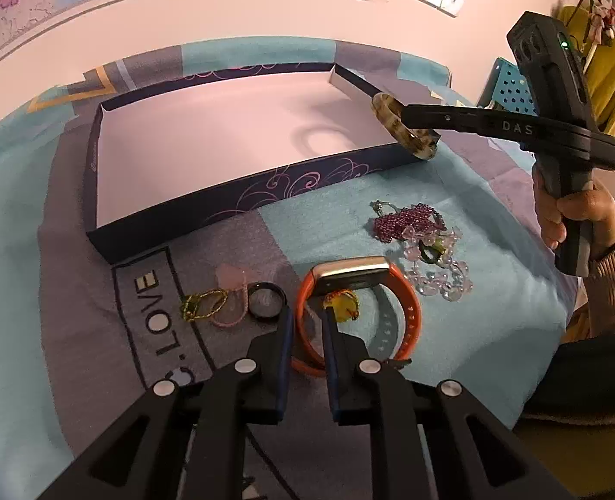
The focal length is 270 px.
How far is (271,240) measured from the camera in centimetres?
16.1

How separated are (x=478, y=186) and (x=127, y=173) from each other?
1.114 feet

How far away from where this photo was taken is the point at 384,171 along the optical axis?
22.0cm

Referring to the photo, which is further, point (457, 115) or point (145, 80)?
point (145, 80)

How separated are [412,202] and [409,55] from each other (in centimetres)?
47.0

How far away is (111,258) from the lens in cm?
12.5

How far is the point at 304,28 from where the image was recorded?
12.68 inches

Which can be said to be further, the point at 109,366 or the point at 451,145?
the point at 451,145

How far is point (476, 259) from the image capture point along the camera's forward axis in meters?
0.185

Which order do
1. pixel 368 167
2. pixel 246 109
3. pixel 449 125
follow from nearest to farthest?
pixel 449 125 → pixel 368 167 → pixel 246 109

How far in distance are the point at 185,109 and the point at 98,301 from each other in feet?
0.677

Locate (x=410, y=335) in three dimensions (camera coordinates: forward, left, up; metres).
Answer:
(0.132, -0.056, -0.046)

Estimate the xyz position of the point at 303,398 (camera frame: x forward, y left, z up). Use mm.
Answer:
(114, 2, -71)

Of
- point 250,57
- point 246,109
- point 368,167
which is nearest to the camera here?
point 368,167

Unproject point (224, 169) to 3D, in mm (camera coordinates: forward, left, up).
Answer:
(186, 62, 60)

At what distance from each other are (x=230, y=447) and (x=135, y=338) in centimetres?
9.8

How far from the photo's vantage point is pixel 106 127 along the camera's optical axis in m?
0.186

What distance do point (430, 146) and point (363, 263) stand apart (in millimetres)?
101

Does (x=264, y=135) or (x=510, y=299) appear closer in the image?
(x=510, y=299)

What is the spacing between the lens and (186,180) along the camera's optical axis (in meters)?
0.173

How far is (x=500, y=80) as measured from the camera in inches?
23.12

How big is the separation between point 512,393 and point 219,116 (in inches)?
13.40

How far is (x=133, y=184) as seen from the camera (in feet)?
0.535
